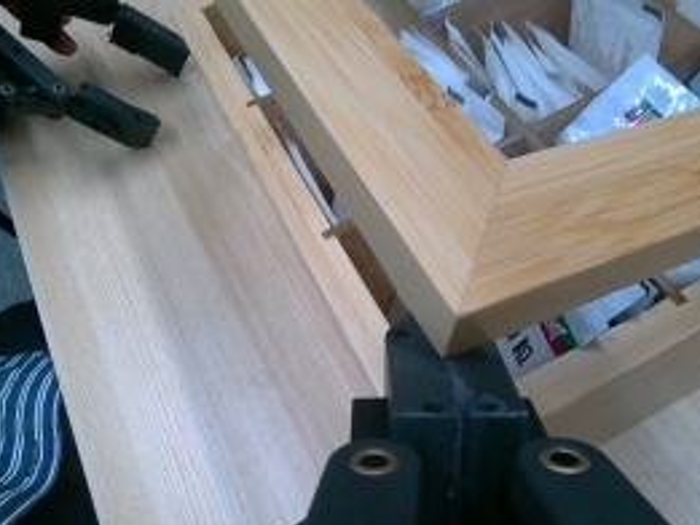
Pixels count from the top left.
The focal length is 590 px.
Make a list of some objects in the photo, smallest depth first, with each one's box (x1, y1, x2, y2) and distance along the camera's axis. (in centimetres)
small plastic packet: [496, 284, 652, 378], 15.8 cm
small plastic packet: [483, 38, 539, 123], 19.7 cm
white paper packet: [445, 19, 493, 94], 19.8 cm
white paper packet: [528, 24, 609, 91], 20.5 cm

